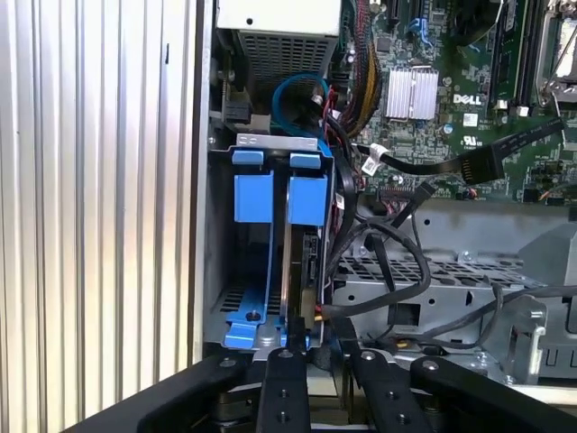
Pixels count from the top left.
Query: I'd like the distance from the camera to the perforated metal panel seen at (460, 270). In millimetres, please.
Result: Its depth is about 317 mm.
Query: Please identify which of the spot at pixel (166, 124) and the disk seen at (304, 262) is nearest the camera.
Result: The disk seen at (304, 262) is closer to the camera.
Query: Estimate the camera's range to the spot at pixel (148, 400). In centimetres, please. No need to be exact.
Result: 9 cm from the camera.
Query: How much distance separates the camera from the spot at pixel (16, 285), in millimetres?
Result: The camera is 354 mm from the spot at pixel (16, 285).
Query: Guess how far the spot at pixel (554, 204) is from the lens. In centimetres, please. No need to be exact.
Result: I'd say 34 cm.
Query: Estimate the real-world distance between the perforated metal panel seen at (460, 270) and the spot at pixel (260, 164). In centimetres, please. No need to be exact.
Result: Estimated: 22 cm.
